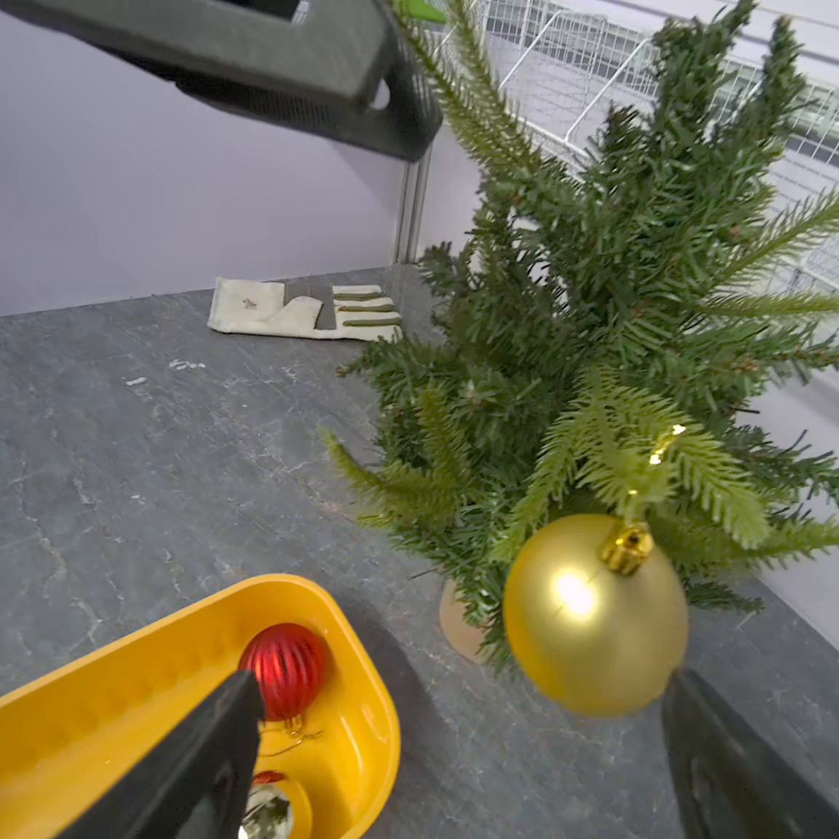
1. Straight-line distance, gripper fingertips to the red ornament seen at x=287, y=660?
approx 26.9 cm
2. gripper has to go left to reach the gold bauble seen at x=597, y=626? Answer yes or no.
No.
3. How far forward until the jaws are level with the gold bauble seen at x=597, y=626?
3.4 cm or so.
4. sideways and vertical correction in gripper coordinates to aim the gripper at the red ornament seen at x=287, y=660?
Go 11.4 cm to the left and 18.4 cm down.
